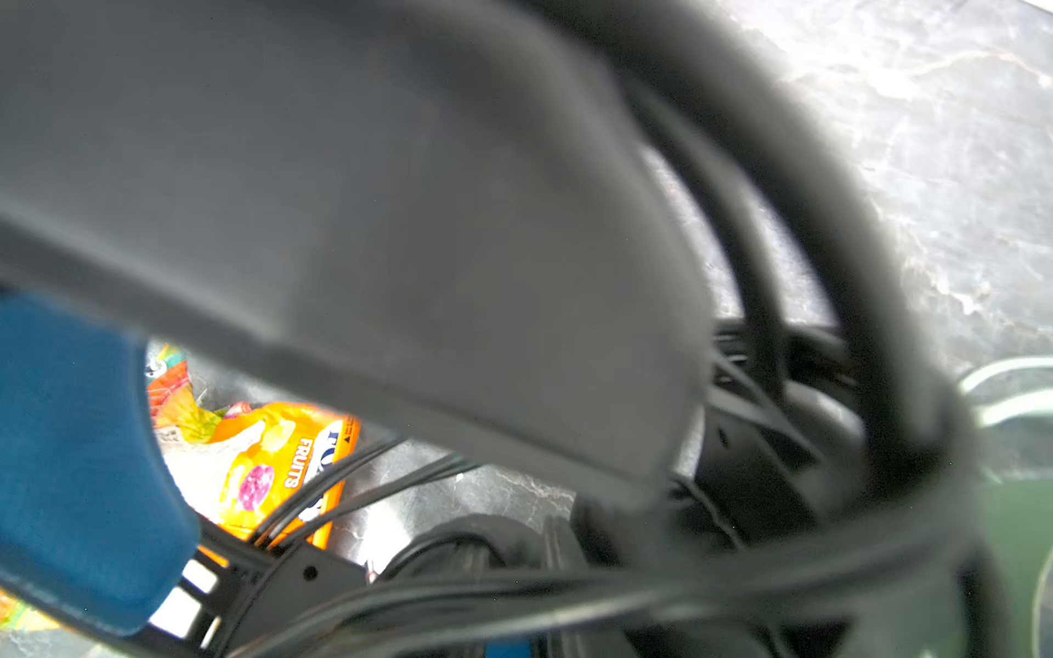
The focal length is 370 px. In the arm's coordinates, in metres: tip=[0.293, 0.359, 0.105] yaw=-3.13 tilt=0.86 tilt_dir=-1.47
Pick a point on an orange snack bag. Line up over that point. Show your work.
Orange snack bag: pixel (301, 437)
Spot straight below the gripper: (530, 514)
Error right in the image ~ -0.105 m
Error up in the image ~ 0.032 m
Image right, in the arm's axes = (cos(yaw), sin(yaw)) = (cos(-3.13), sin(-3.13)) = (-1.000, -0.012)
Image up, in the arm's axes = (-sin(yaw), cos(yaw)) = (0.012, -1.000)
Move = error right * image right + error up * image up = -0.105 * (-1.000, -0.012) + 0.032 * (0.012, -1.000) = (0.105, -0.031) m
Goal = tip + move = (0.293, 0.359) + (0.105, -0.031) = (0.398, 0.328) m
Length of the move = sqrt(0.105**2 + (-0.031)**2) = 0.109 m
Already lined up (within 0.02 m)? 0.109 >= 0.02, so no
